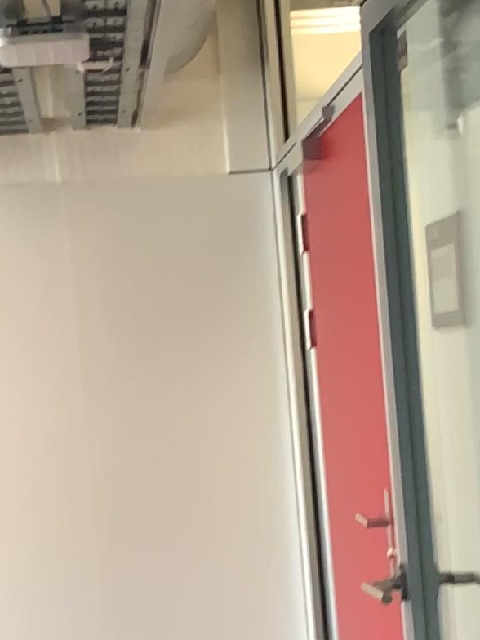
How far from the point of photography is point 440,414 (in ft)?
8.24

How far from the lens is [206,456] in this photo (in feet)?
15.2

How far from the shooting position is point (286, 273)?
15.3 ft

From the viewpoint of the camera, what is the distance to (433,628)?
7.64 ft

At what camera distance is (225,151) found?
468 cm

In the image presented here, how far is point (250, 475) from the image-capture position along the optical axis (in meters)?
4.64

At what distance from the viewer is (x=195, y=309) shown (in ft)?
15.3

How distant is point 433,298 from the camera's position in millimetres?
2532

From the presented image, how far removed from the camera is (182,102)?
15.5 feet

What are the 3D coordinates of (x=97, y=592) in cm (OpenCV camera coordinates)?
(-50, 96, 456)
